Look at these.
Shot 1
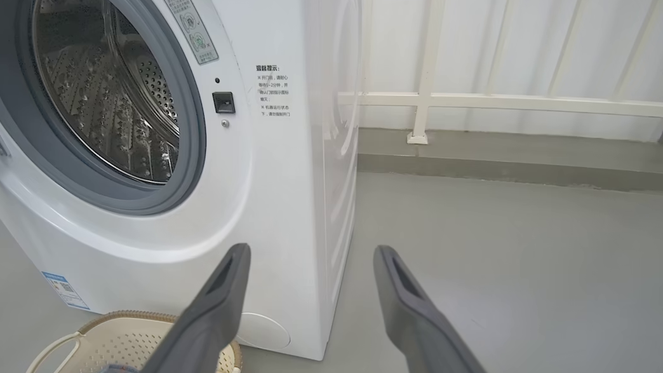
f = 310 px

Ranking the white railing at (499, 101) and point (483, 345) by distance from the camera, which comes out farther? the white railing at (499, 101)
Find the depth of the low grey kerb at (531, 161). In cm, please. 99.0 cm
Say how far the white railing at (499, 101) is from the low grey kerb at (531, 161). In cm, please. 20.5 cm
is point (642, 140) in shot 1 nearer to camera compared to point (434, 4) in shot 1 nope
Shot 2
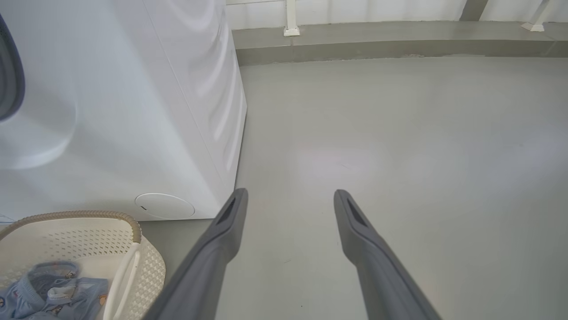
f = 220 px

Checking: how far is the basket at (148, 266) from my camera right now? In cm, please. 33.1 cm
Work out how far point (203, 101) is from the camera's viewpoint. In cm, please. 34.7 cm
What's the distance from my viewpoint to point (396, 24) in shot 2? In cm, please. 96.3 cm
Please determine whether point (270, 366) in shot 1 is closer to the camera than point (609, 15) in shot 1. yep
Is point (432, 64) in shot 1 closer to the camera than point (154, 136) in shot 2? nope
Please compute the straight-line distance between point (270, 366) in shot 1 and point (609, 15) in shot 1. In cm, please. 120.5 cm
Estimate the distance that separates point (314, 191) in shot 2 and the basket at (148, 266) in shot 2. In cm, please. 33.4 cm
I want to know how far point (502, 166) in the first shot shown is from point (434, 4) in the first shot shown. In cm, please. 50.5 cm
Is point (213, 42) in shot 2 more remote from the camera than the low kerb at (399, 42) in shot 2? nope
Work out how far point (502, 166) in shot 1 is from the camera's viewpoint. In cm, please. 99.7 cm
